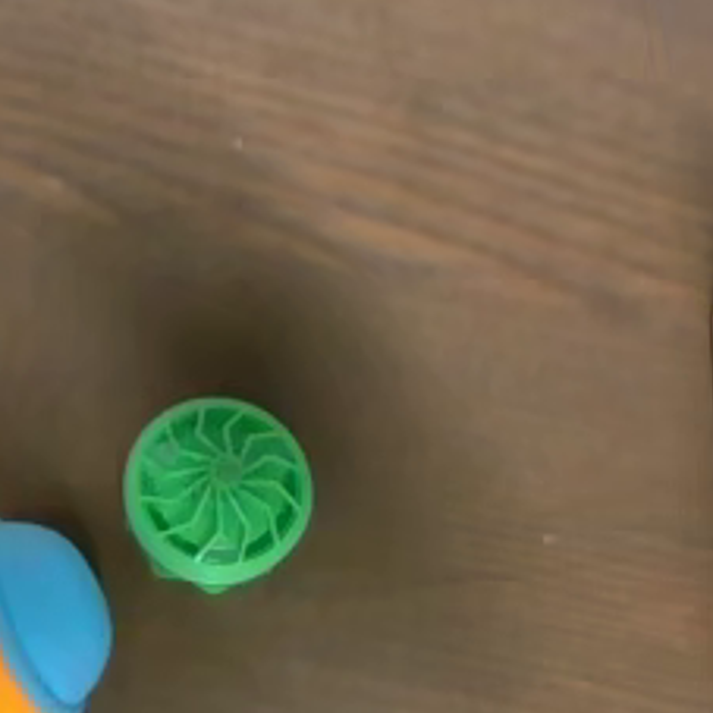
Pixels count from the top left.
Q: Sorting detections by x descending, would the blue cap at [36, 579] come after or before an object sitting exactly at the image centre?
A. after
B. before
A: A.
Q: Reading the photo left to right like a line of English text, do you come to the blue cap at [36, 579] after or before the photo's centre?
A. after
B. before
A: B.
